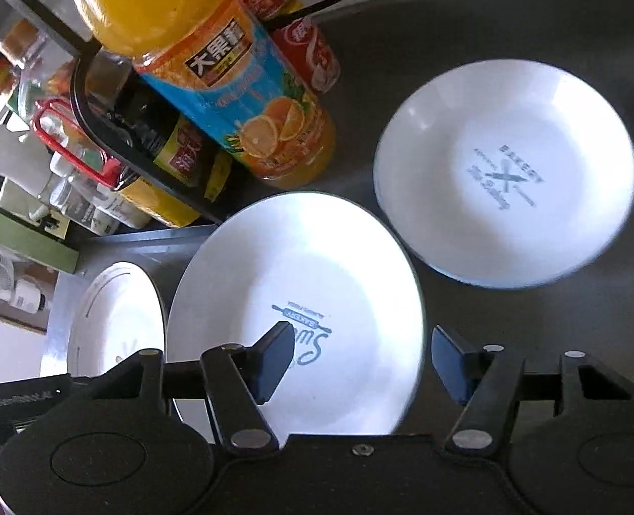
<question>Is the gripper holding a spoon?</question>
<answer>No, it isn't.</answer>
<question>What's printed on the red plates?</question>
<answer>The plates are white, with bluish print.</answer>
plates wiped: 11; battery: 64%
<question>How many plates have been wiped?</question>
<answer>11 plates have been wiped.</answer>
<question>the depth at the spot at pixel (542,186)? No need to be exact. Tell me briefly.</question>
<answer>22 cm or so.</answer>
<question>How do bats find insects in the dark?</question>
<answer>Many bats make high-pitched calls and listen for the echoes.</answer>
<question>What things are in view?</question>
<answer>Plates, an orange drink bottle, a red can, other bottles, a black rack and a gripper.</answer>
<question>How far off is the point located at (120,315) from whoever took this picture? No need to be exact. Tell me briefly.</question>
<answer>Estimated at 38 cm.</answer>
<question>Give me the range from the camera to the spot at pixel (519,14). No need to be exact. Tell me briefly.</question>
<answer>Around 25 cm.</answer>
